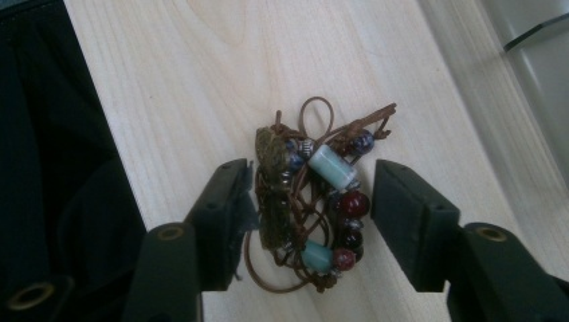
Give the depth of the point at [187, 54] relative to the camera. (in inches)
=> 4.8 inches
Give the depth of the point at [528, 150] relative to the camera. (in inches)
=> 4.5 inches
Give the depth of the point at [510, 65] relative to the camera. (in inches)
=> 4.5 inches
